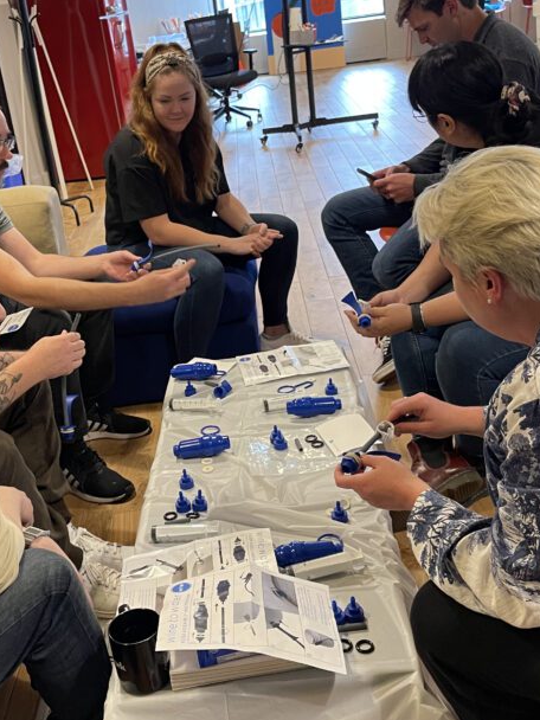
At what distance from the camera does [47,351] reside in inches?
78.1

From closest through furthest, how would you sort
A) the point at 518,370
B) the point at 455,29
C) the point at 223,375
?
the point at 518,370 < the point at 223,375 < the point at 455,29

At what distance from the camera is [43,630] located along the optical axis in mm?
1397

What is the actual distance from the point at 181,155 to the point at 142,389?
2.91ft

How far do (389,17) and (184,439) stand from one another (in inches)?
433

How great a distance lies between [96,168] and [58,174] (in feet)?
2.24

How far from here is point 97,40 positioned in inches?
259

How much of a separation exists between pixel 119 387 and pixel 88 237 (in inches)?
99.8

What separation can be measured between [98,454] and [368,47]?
407 inches

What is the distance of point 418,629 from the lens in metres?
1.37

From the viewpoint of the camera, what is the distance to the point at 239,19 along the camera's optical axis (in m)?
12.5

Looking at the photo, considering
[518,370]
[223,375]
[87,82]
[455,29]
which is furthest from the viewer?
[87,82]

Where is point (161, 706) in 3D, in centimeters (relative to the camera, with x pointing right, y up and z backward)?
(-17, -53, -132)

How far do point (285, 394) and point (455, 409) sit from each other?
51cm

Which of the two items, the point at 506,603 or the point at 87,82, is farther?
the point at 87,82

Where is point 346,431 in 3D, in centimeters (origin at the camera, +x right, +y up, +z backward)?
(17, -16, -193)

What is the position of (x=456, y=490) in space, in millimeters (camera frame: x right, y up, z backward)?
(514, -361, -2431)

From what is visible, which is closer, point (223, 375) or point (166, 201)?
point (223, 375)

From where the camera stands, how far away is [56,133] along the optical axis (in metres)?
6.86

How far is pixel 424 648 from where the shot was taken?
1.35m

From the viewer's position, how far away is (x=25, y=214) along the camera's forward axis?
3135 mm

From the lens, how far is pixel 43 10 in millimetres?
6472
